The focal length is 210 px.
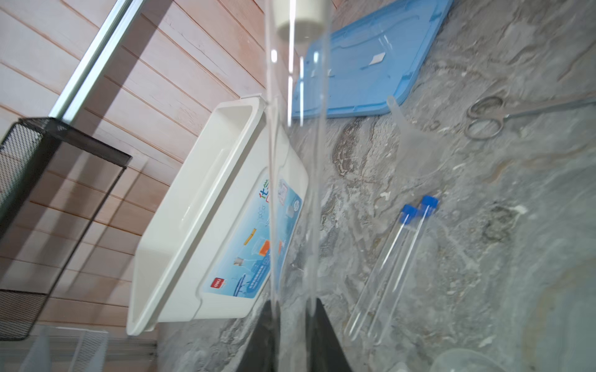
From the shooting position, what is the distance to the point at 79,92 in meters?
0.388

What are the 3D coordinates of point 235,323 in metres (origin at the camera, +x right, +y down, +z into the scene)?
(-0.103, 0.227, 0.385)

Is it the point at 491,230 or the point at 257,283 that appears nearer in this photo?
the point at 491,230

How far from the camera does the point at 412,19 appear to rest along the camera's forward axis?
14.78 inches

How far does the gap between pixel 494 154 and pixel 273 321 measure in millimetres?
271

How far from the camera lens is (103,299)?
533 mm

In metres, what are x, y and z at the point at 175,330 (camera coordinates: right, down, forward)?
(-0.300, 0.334, 0.536)

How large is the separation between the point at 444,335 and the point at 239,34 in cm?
66.5

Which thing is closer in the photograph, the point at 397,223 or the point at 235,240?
the point at 397,223

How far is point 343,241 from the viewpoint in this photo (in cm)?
29.8

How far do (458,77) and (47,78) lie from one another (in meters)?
0.693

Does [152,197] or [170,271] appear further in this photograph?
[152,197]

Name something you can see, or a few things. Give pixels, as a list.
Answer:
- tube (295, 161)

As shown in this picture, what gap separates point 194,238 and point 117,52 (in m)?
0.442

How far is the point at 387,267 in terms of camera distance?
0.244 meters

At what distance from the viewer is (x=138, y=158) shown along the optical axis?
49.7 centimetres

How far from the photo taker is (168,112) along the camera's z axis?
1.649 ft

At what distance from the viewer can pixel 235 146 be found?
0.840 feet
